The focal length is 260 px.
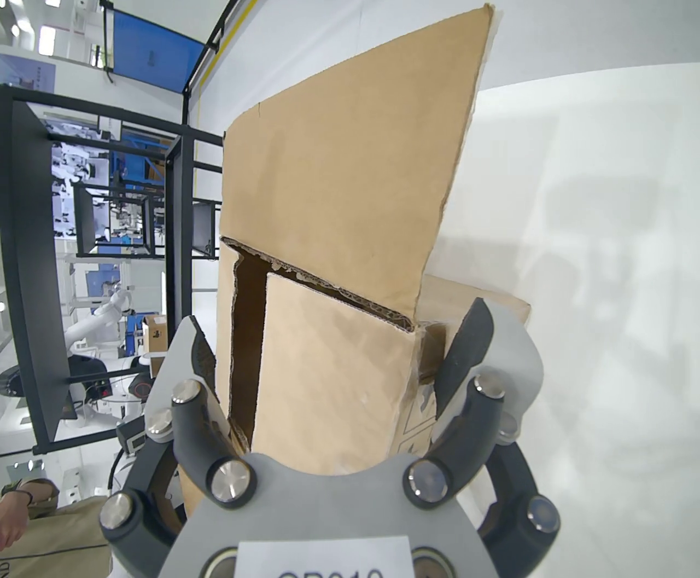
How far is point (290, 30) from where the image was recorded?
5.341 feet

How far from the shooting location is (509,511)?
0.064m

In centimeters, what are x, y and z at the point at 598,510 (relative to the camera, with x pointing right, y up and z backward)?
(19.7, -16.6, -18.0)

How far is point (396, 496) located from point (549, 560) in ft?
0.958

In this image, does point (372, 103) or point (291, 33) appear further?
point (291, 33)

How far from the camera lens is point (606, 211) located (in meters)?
0.172

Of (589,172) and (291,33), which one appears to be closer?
(589,172)

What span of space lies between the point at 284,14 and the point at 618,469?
2598 millimetres

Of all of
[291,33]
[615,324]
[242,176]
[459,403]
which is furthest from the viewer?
[291,33]

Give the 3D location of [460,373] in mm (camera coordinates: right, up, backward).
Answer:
(34, -24, -76)

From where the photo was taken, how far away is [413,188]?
0.109 m

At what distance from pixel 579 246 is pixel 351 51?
61.53 inches

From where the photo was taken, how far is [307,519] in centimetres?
6.0

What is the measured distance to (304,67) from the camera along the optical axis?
1517 millimetres

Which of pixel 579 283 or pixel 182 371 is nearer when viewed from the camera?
pixel 182 371

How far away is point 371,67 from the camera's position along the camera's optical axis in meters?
0.122

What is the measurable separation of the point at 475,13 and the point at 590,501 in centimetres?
31.4

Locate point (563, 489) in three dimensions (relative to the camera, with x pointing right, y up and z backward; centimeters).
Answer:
(18.3, -16.1, -20.1)

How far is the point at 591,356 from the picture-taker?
18.7cm

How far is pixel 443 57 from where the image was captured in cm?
9.4

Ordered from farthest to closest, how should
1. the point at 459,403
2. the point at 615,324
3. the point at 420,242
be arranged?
the point at 615,324 → the point at 420,242 → the point at 459,403

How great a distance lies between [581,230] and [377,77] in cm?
18.2

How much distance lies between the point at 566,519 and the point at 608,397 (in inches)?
4.33
